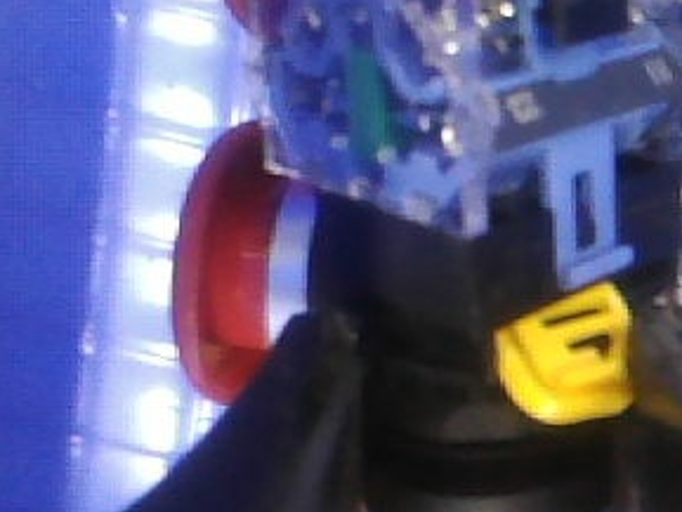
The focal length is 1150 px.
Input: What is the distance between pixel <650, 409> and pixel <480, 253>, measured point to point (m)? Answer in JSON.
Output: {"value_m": 0.021}
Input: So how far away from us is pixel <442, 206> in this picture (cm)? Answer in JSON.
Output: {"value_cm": 10.1}
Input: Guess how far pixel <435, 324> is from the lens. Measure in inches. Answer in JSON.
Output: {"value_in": 4.3}
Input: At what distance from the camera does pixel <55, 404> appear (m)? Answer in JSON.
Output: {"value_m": 0.237}
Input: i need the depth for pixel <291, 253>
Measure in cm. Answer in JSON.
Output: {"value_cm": 14.4}
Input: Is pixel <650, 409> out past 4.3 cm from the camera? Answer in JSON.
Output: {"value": true}
